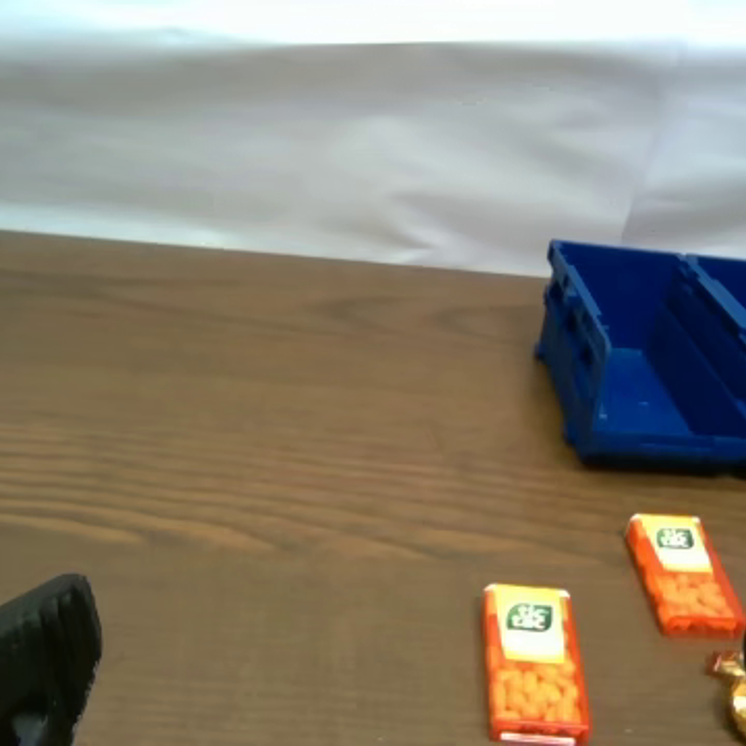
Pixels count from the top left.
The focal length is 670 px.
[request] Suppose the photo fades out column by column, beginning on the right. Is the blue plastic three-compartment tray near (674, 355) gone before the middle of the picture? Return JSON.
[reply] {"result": "yes"}
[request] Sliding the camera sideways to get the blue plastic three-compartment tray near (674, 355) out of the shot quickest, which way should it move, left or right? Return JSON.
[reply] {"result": "left"}
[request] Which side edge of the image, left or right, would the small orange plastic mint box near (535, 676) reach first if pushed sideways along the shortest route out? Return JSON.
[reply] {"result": "right"}
